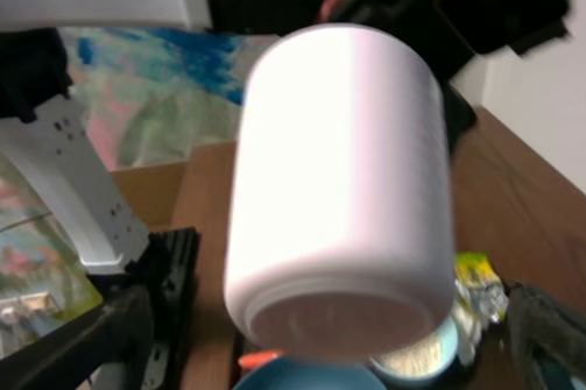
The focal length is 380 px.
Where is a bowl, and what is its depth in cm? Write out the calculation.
Location: (324, 373)
Edges: (248, 373), (373, 373)
Size in the image = 373 - 248 = 125 px
Physical size ≈ 14.2 cm
Depth = focal length * physical size / size in the image = 380 * 14.2 / 125 = 43.2 cm
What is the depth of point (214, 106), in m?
0.96
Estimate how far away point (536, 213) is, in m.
0.69
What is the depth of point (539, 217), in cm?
68.0
